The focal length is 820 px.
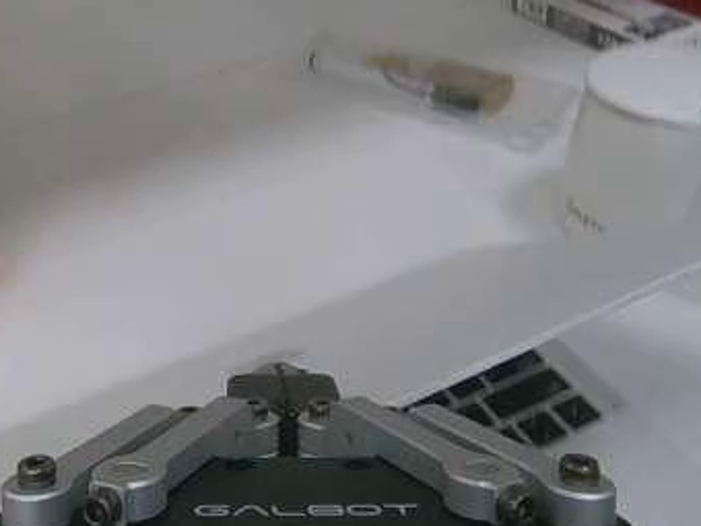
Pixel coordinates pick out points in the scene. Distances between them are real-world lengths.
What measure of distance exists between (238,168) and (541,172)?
0.198m

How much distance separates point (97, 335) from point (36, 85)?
0.838ft

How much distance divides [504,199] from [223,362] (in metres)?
0.209

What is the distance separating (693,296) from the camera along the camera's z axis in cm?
44.8

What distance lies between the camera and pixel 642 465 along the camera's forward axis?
0.355 metres

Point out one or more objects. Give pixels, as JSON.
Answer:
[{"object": "tilted laptop lid", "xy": [442, 316]}]

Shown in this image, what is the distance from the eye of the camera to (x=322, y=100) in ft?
2.019

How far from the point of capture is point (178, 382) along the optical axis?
15.87 inches

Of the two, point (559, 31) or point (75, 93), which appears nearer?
point (75, 93)

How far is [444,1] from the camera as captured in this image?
28.60 inches

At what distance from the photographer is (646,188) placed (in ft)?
1.403

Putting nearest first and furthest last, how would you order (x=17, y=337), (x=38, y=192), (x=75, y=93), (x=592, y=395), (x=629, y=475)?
(x=629, y=475), (x=592, y=395), (x=17, y=337), (x=38, y=192), (x=75, y=93)

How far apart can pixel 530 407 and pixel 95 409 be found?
0.203 metres

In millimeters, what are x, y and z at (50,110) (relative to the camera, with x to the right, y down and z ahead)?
(-234, -119, 604)

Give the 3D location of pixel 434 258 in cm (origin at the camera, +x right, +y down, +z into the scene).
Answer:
(4.6, -0.3, 47.5)

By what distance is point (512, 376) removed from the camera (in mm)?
392

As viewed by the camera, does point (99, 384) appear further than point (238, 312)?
No

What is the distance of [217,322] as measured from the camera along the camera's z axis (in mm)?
437
